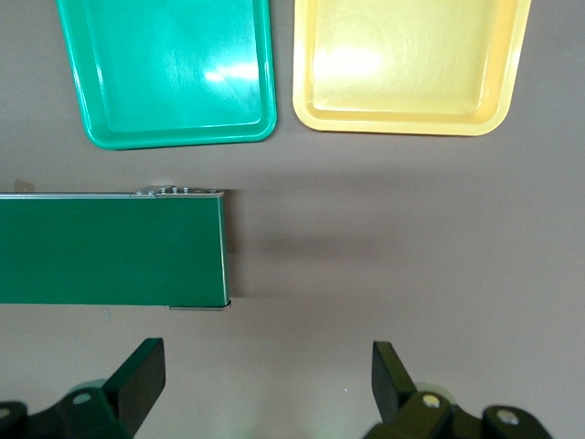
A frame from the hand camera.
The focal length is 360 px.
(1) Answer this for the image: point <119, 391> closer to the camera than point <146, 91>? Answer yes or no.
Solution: yes
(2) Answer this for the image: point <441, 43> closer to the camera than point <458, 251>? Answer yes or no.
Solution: yes
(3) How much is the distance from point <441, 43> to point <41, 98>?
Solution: It comes to 21 inches.
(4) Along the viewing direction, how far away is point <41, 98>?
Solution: 19 inches from the camera.
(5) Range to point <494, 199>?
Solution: I'd say 19 inches.
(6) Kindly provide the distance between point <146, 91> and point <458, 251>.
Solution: Best guess: 19 inches.
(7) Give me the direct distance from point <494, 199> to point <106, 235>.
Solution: My estimate is 21 inches.
